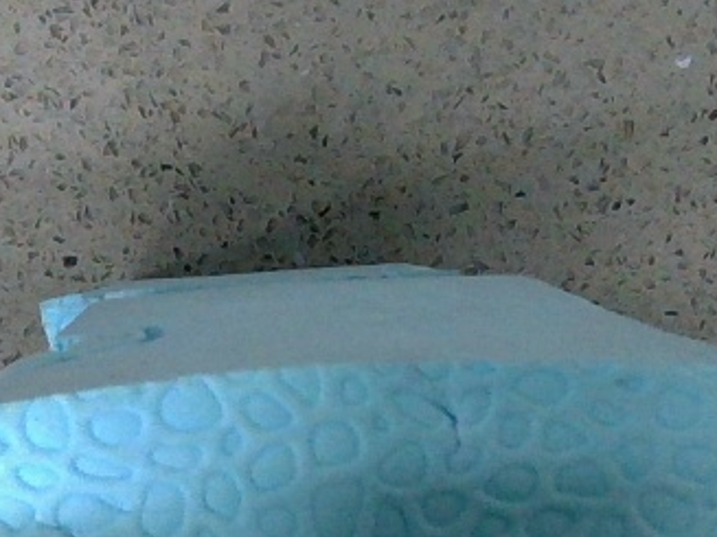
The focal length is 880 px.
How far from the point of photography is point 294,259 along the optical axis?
18.6 cm

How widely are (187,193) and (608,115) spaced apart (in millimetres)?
89

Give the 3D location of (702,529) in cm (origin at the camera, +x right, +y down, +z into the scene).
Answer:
(2.5, 1.9, 6.6)

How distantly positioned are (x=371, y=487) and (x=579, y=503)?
15 millimetres

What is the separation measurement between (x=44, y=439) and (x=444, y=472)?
0.094ft

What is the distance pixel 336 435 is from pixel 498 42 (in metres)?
0.15

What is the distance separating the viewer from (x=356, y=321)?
0.08m

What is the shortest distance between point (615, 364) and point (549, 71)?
139 mm

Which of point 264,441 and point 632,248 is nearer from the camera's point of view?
point 264,441

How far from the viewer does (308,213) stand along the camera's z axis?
186 millimetres

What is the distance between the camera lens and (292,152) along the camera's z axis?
186 mm

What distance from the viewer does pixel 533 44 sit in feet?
0.63

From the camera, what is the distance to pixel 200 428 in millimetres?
61

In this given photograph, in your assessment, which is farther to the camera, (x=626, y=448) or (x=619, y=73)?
(x=619, y=73)

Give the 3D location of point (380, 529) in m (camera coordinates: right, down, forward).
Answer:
(0.002, 0.019, 0.062)

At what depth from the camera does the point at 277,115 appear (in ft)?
0.61

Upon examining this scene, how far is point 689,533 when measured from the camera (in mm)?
66

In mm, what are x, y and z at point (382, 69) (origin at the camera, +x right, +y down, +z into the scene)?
(4, -41, 189)

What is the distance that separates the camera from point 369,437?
62 millimetres

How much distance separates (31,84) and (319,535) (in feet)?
0.49
